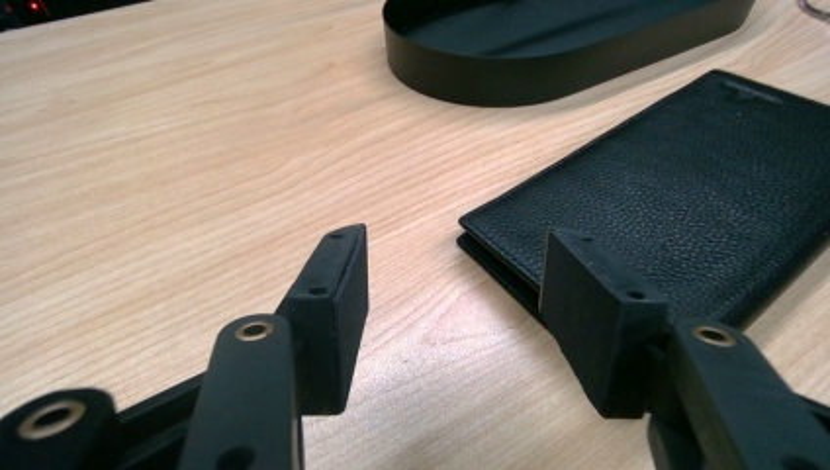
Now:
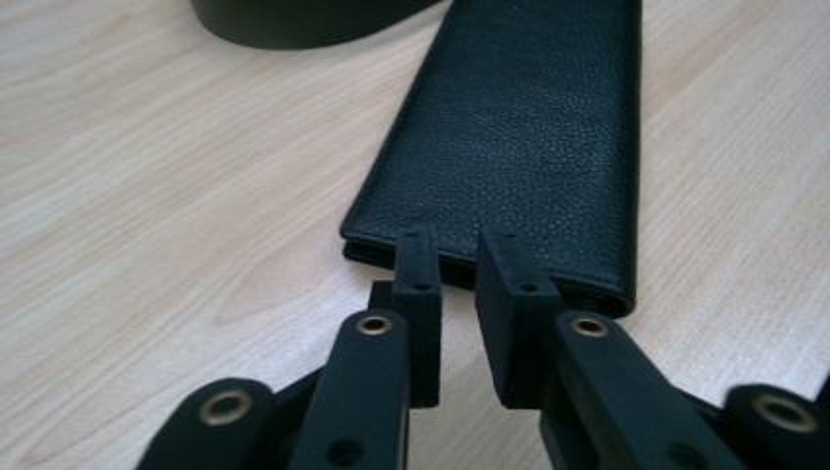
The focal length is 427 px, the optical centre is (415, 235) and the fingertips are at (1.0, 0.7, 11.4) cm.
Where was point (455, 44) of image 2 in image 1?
[652, 124]
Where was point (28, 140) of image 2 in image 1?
[258, 156]
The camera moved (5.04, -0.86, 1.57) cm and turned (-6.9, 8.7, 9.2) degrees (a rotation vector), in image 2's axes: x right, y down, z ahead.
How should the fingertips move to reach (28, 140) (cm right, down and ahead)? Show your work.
Match in image 1: (258, 156)
Lens distortion: small
Corrected for the turn = (258, 156) rotated by (6.9, -8.7, -9.2) degrees = (157, 128)
Parallax in x = 157 − 28 = 129 px
Pixels from centre = 157 − 415 = -258 px
Depth = (focal length × move right − pixels from centre × move ahead) ÷ parallax = (427 × 5.04 − (-258) × 1.57) ÷ 129 = (2152.08 − (-405.06)) ÷ 129 = 2557.14 ÷ 129 = 19.8 cm
Right of the camera ≈ -18.2 cm
Down from the camera ≈ -4.5 cm
Offset = (right, down, depth) − fingertips = (-18.2, -4.5, 19.8) − (1.0, 0.7, 11.4) = (-19.2, -5.2, 8.4) cm
Is that point where the fingertips would close? no
